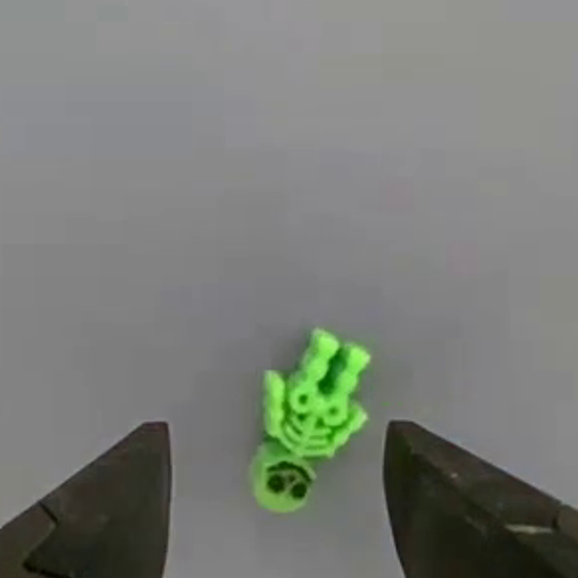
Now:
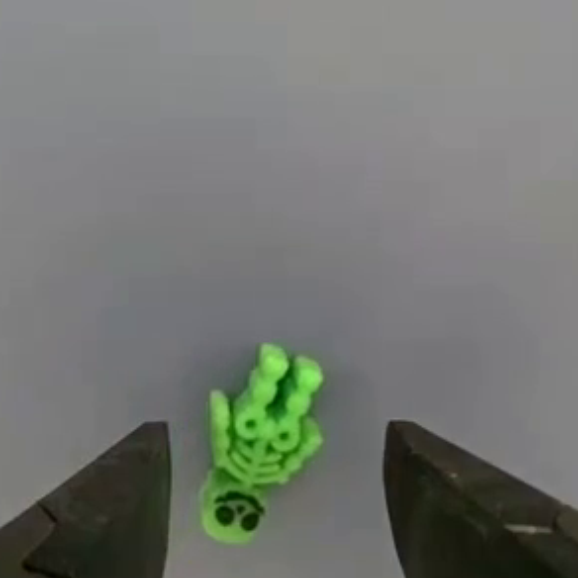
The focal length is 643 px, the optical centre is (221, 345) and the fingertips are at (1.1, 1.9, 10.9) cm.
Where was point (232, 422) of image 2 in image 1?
[286, 396]
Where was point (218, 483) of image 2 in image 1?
[271, 454]
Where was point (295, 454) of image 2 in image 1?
[343, 429]
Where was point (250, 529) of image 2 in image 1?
[299, 498]
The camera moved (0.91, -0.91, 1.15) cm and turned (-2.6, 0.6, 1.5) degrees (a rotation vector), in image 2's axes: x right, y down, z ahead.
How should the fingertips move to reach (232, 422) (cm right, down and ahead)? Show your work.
Match in image 1: (286, 396)
Lens distortion: small
Corrected for the turn = (286, 396) rotated by (2.6, -0.6, -1.5) degrees = (280, 365)
Parallax in y = 365 - 422 = -57 px
Pixels from centre = 365 - 345 = 20 px
Depth = (focal length × move down - pixels from centre × move ahead) / parallax = (643 × (-0.91) - 20 × 1.15) / (-57) = (-585.13 - 23) / (-57) = -608.13 / (-57) = 10.7 cm
Right of the camera = (x - centre x) × depth / focal length = (232 - 221) × 10.7 / 643 = 0.2 cm
Down from the camera = (y - centre y) × depth / focal length = (422 - 345) × 10.7 / 643 = 1.3 cm
Offset = (right, down, depth) - fingertips = (0.2, 1.3, 10.7) - (1.1, 1.9, 10.9) = (-0.9, -0.6, -0.2) cm
Would the fingertips close on that exact spot? yes
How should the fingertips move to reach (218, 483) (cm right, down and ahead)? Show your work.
Match in image 1: (271, 454)
Lens distortion: small
Corrected for the turn = (271, 454) rotated by (2.6, -0.6, -1.5) degrees = (266, 423)
Parallax in y = 423 - 483 = -60 px
Pixels from centre = 423 - 345 = 78 px
Depth = (focal length × move down - pixels from centre × move ahead) / parallax = (643 × (-0.91) - 78 × 1.15) / (-60) = (-585.13 - 89.7) / (-60) = -674.83 / (-60) = 11.2 cm
Right of the camera = (x - centre x) × depth / focal length = (218 - 221) × 11.2 / 643 = -0.1 cm
Down from the camera = (y - centre y) × depth / focal length = (483 - 345) × 11.2 / 643 = 2.4 cm
Offset = (right, down, depth) - fingertips = (-0.1, 2.4, 11.2) - (1.1, 1.9, 10.9) = (-1.2, 0.5, 0.3) cm
Would the fingertips close on that exact spot? yes
